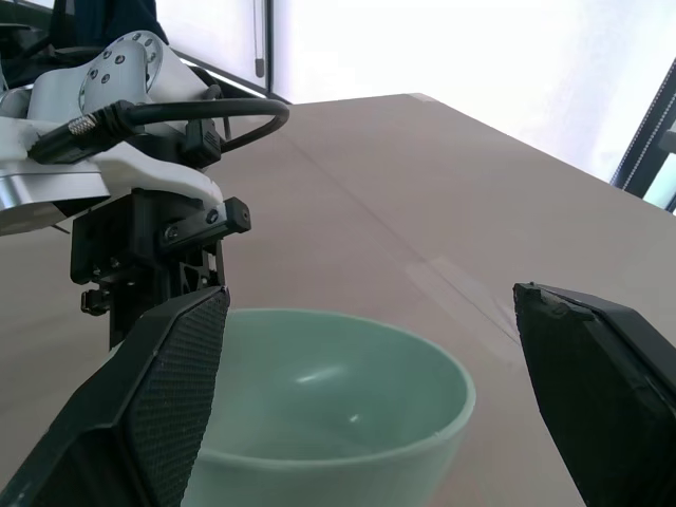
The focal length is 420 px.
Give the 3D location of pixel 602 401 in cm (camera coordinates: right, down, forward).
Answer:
(4.4, 2.4, 6.6)

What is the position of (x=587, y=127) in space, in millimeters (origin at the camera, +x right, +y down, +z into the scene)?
(550, -272, 885)

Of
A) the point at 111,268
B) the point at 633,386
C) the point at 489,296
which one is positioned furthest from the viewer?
the point at 489,296

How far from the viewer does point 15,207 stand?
133 millimetres

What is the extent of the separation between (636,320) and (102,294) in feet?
0.677

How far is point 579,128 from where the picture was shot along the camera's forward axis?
89.6cm

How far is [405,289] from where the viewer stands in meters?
0.390

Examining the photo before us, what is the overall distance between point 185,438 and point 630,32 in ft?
3.445

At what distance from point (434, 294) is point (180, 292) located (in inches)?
10.17

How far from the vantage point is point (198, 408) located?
8.0 centimetres

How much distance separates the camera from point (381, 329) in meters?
0.215

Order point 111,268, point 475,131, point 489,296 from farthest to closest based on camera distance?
point 475,131
point 489,296
point 111,268

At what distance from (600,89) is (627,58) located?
0.218ft

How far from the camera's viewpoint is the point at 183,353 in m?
0.075

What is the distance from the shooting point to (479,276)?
41.8 cm

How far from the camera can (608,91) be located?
84.4cm

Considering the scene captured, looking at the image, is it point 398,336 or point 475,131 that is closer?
point 398,336

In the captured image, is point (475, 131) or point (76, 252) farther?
point (475, 131)

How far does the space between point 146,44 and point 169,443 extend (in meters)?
0.207

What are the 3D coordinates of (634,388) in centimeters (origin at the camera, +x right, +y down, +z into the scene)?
(4.4, 2.0, 6.1)

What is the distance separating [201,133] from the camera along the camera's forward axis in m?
0.207

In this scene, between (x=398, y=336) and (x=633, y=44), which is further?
(x=633, y=44)
